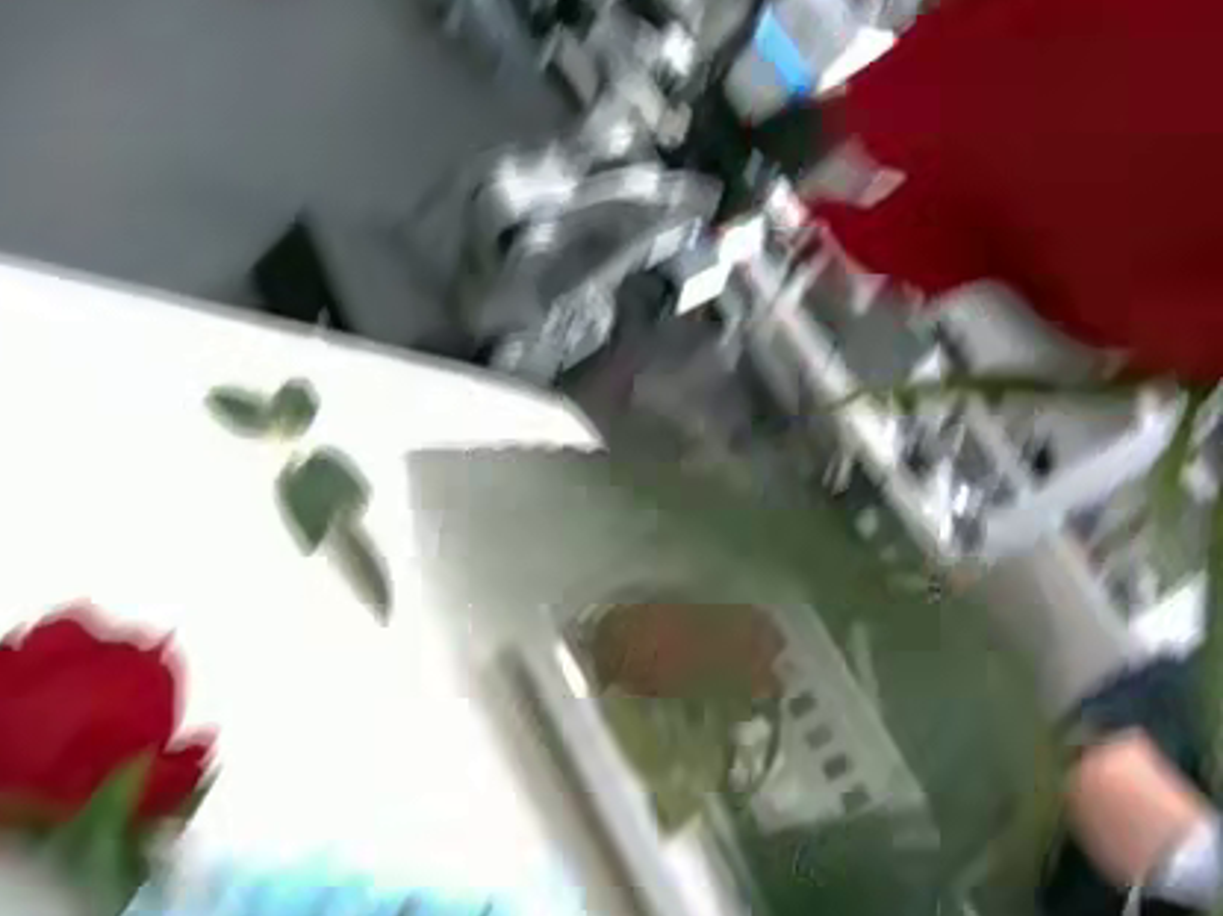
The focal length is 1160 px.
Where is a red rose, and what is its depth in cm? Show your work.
Position in the image: (42, 723)
Edge pixels: (72, 611), (72, 814)
Size in the image = 814 - 611 = 203 px
Physical size ≈ 6.4 cm
Distance from the camera = focal length × physical size / size in the image = 1160 × 6.4 / 203 = 36.6 cm
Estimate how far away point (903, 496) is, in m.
2.650
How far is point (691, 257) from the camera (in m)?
2.062
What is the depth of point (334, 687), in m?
0.558
